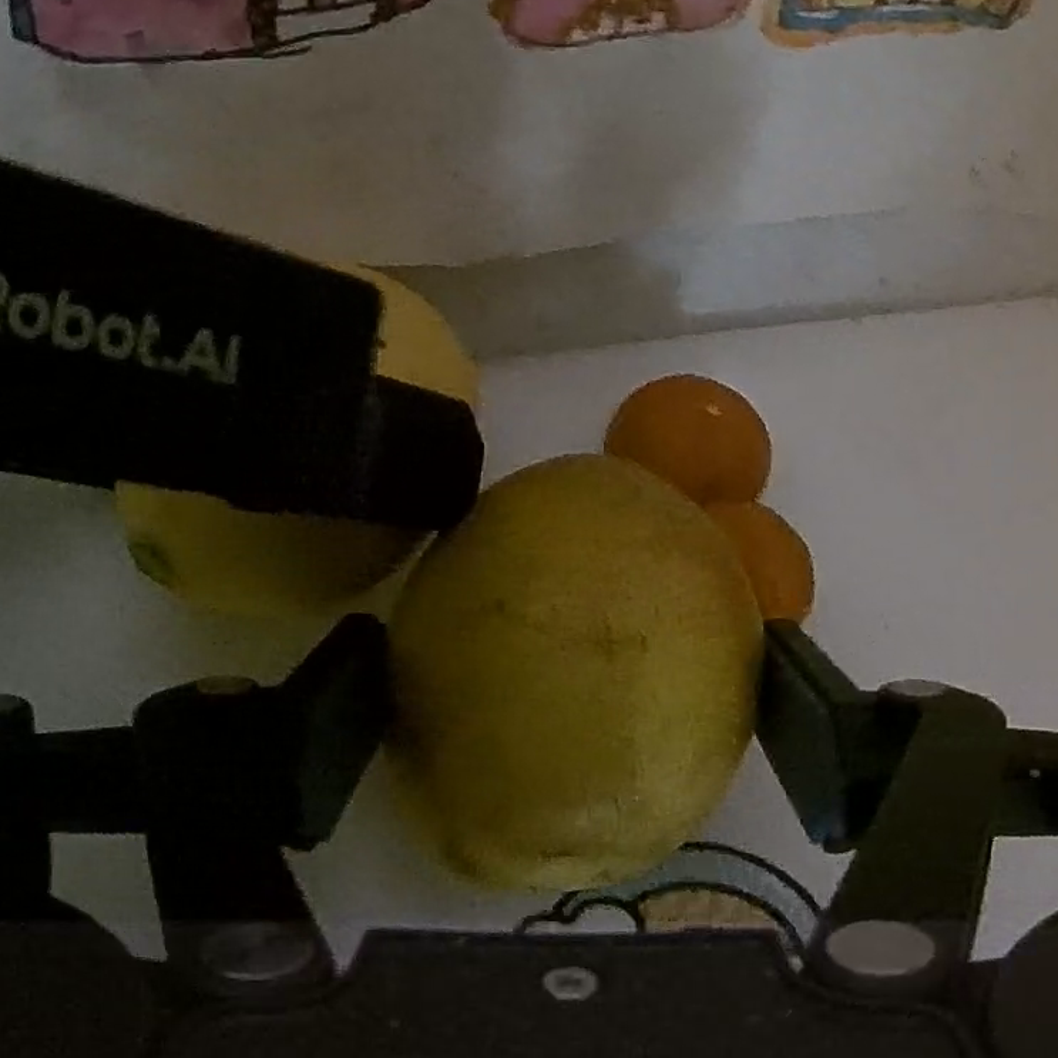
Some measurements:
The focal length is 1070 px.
Q1. Could you tell me whether the pale round fruit near [577, 642] would fit into a gap 10 cm wide?
a. Yes
b. No
A1. a. Yes

Q2. What distance is the orange-toned fruit near [688, 430] from the camera at?
a. 32.5 cm
b. 20.0 cm
c. 12.3 cm
A2. b. 20.0 cm

Q3. Distance of the pale round fruit near [577, 642] from the lens?
a. 11.6 cm
b. 8.1 cm
c. 16.6 cm
A3. a. 11.6 cm

